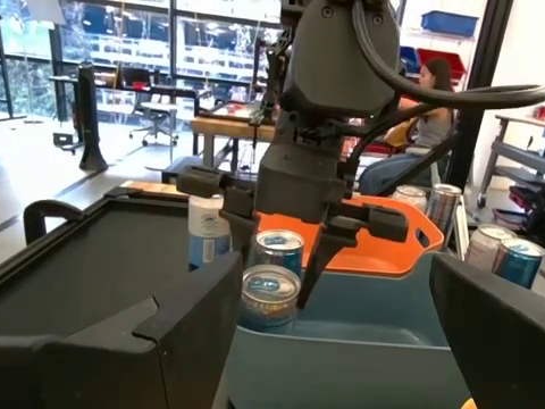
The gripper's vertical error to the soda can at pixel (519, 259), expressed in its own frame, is 164 mm down.
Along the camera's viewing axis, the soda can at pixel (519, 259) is 464 mm out.
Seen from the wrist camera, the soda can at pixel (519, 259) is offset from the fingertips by 262 mm to the right.
